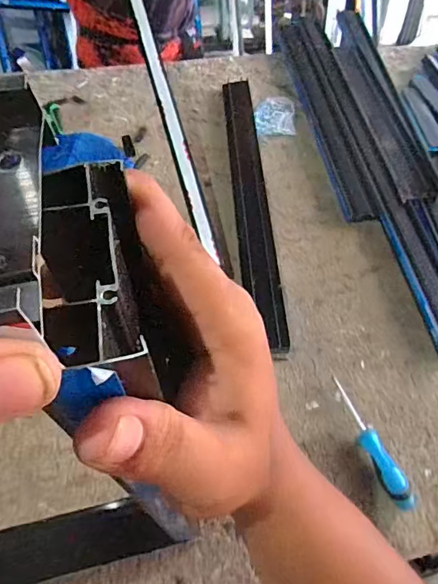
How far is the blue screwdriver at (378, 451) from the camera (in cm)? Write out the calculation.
Edge pixels: (332, 376), (412, 509)
Actual size parallel to the image plane ≈ 22.5 cm
Size in the image = √((412 − 332)² + (509 − 376)²) = 155 px
Focal length ≈ 450 px
Depth = focal length × actual size / size in the image = 450 × 22.5 / 155 = 65.3 cm
